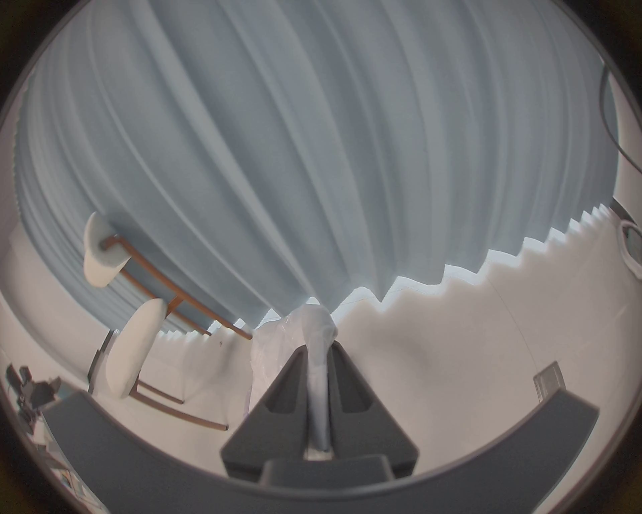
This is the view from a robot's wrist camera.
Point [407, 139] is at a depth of 29 centimeters.
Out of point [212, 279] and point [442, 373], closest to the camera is point [442, 373].
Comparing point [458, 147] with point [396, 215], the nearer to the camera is point [458, 147].
